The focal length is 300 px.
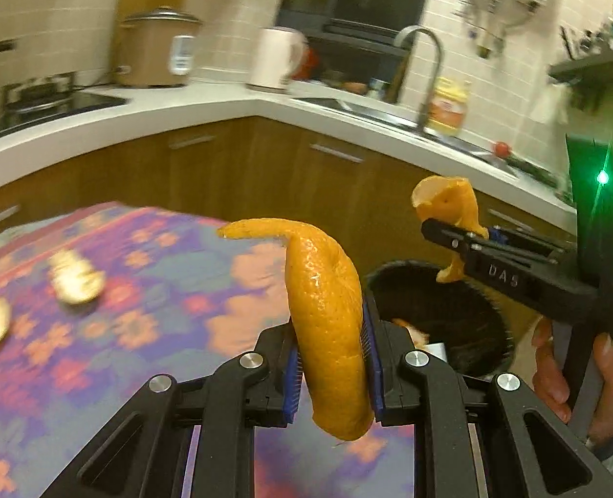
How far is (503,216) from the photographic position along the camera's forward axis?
65.5 centimetres

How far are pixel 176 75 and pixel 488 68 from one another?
1.170m

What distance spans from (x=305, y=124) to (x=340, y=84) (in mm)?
651

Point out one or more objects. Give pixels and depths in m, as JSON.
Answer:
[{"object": "long orange peel", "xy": [331, 326], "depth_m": 0.087}]

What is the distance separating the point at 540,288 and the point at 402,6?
141.0cm

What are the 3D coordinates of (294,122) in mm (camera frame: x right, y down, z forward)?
(-39, -344, 772)

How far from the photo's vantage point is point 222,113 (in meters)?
0.674

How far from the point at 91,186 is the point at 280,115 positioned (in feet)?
1.767

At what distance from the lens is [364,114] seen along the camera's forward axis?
3.395ft

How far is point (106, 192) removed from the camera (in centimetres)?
47.2

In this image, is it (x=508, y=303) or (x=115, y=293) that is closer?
(x=115, y=293)

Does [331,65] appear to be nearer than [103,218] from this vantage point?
No

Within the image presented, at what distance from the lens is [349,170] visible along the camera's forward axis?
0.781m

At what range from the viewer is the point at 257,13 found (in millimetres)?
1042

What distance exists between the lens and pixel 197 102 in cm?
58.2

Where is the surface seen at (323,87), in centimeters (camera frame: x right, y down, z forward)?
(6.7, -74.3, 124.4)

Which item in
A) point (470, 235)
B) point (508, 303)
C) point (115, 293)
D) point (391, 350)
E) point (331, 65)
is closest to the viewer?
point (391, 350)

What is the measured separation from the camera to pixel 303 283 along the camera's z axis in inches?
3.52
